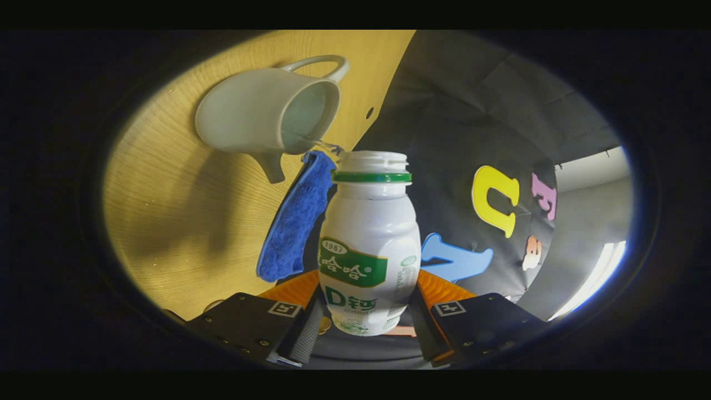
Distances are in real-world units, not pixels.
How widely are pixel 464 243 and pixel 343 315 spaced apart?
22.77 inches

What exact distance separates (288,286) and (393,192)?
98mm

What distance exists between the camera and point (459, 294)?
0.080 metres

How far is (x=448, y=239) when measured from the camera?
1.651ft

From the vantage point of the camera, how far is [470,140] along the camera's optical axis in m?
0.514

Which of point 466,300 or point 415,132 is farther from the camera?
point 415,132

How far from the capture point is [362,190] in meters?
0.077

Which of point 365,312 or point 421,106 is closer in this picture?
point 365,312

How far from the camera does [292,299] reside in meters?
0.084

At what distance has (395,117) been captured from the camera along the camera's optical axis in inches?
22.29

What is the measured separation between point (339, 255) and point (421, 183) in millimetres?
517

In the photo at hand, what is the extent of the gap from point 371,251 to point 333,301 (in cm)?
5.7

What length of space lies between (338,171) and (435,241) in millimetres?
513

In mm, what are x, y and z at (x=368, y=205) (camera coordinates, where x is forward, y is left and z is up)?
(77, -6, 4)

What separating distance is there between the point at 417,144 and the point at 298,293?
636 mm

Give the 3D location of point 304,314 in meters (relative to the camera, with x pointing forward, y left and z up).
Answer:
(0.071, 0.028, -0.062)

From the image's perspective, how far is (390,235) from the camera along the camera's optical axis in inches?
3.02

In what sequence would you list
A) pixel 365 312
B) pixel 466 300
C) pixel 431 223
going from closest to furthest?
pixel 466 300 → pixel 365 312 → pixel 431 223

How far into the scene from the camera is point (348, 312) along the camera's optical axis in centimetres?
9.4

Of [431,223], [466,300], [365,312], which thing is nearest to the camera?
[466,300]

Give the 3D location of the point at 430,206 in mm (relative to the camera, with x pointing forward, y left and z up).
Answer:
(511, -243, 24)

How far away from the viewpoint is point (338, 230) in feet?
0.263

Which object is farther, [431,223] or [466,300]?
[431,223]
